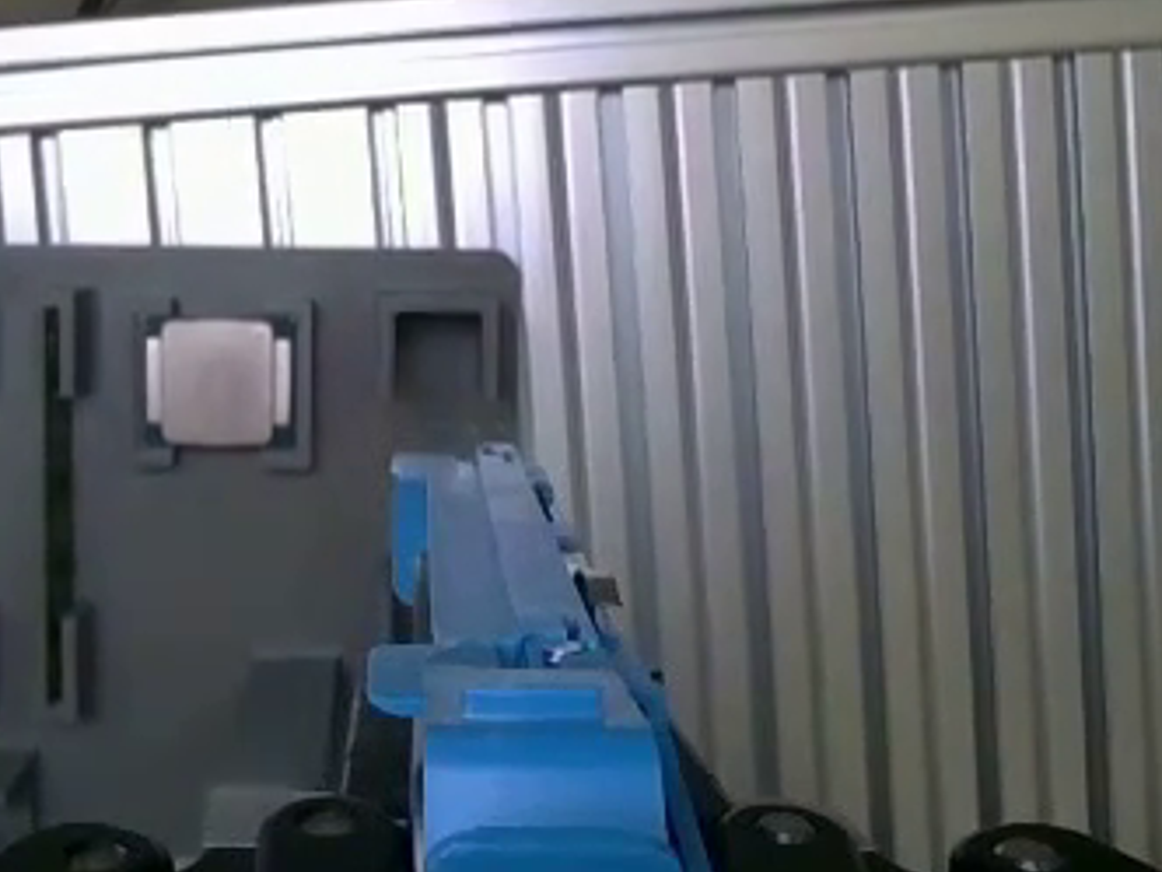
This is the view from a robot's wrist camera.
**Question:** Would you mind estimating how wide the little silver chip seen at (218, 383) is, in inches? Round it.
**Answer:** 2in

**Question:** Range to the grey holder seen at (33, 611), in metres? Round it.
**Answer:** 0.48m

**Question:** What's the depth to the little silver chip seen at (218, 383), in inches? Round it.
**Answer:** 18in

